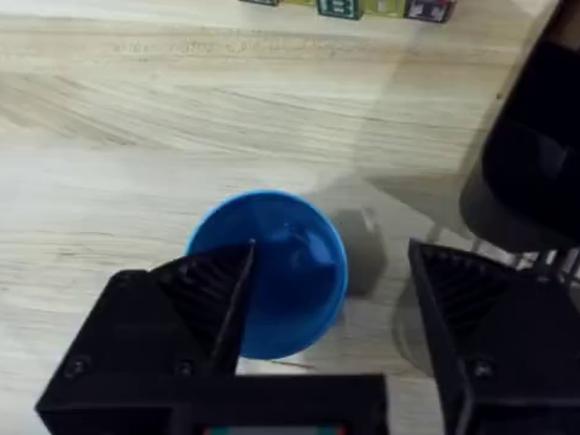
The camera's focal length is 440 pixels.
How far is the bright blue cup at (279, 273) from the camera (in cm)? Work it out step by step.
Real span ≈ 7.9 cm
Edges: (238, 196), (315, 341)
Apparent span = √((315 - 238)² + (341 - 196)²) = 164 px
Distance from the camera = focal length × real span / apparent span = 440 × 7.9 / 164 = 21.2 cm
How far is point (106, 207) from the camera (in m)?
0.315
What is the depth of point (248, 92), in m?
0.318
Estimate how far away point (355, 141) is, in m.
0.309
